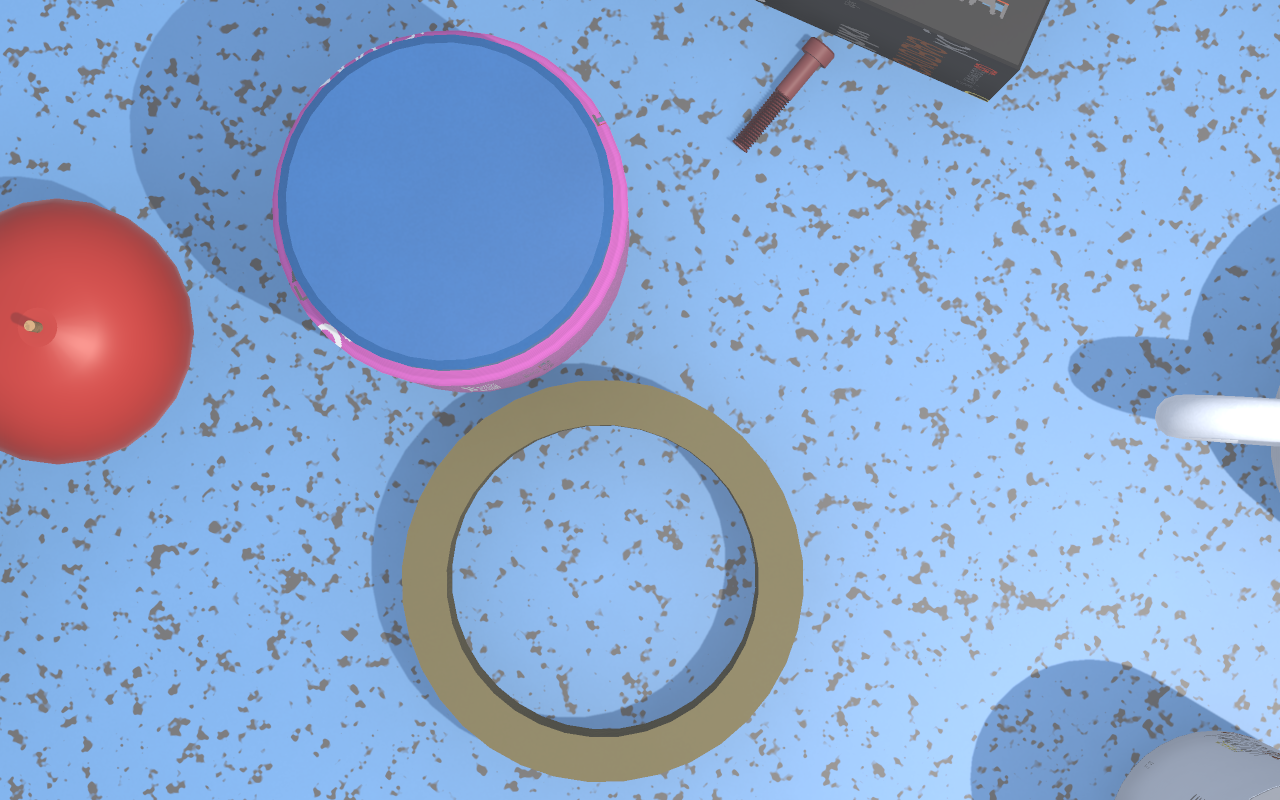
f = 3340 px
> Jaw opening for the roll of tape?
roughly 0.097 m
> In this picture, how far from the camera is the roll of tape?
roughly 0.812 m
> Work out how far the jar is from the camera's viewpoint.
roughly 0.725 m
> What gripper opening do I need for the jar?
roughly 0.079 m
